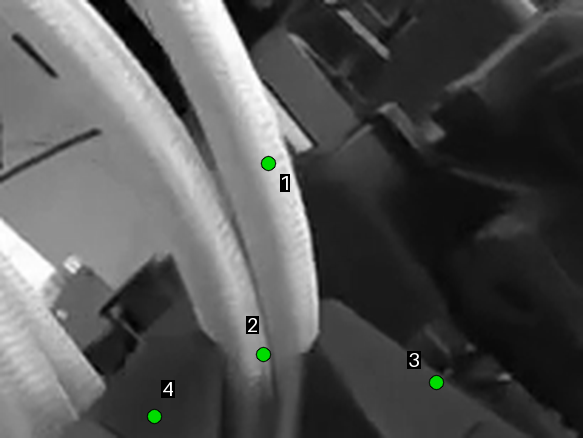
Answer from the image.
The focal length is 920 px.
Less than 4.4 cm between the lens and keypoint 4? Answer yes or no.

No

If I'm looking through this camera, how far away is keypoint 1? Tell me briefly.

The camera is 9.1 cm from keypoint 1.

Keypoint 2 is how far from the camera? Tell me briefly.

Depth: 9.5 cm.

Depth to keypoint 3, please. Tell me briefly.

That's 8.5 cm.

